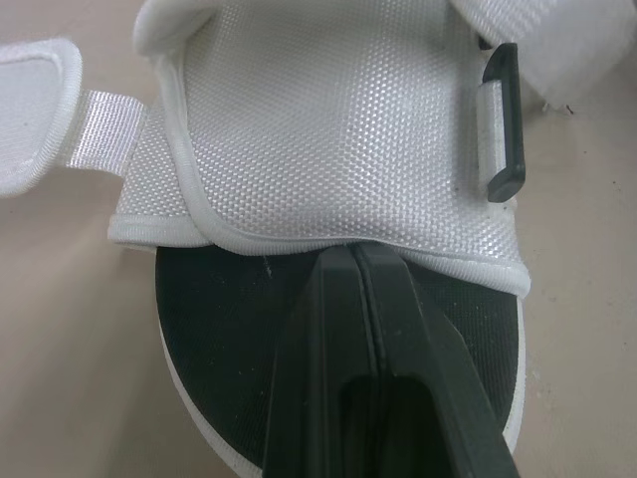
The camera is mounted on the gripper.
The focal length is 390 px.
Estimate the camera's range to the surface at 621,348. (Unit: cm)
That's 10cm.
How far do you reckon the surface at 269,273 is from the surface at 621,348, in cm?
It comes to 9cm.
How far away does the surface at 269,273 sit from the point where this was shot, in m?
Somewhere near 0.10m.
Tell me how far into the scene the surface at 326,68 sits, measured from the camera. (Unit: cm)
That's 10cm.
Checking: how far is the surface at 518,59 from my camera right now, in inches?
4in, roughly.
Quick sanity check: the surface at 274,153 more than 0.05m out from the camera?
yes
